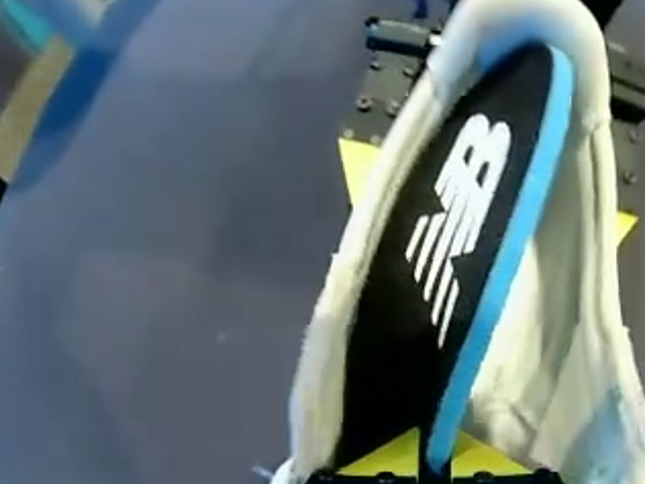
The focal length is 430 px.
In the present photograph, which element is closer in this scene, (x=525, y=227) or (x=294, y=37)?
(x=525, y=227)

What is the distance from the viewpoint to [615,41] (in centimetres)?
21.8

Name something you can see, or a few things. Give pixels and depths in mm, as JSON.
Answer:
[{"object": "insole", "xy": [460, 199], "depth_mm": 99}]

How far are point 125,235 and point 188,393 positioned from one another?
9.8cm

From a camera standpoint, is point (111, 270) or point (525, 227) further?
point (111, 270)

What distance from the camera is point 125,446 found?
0.628ft

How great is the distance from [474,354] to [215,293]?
0.492 ft

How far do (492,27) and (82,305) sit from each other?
0.24 m

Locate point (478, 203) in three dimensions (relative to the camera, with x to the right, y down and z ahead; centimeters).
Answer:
(3.5, -0.9, 9.2)

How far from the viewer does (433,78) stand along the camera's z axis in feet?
0.36

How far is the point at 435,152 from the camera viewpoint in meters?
0.11

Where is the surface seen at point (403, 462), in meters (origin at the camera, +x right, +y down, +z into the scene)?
(0.017, 0.052, 0.091)

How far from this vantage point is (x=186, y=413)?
19.1 cm

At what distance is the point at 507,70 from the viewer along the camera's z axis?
3.87 inches

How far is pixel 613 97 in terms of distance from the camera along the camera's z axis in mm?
141

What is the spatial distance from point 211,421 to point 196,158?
142 millimetres

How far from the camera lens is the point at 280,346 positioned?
192 mm

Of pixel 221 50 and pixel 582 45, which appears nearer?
pixel 582 45
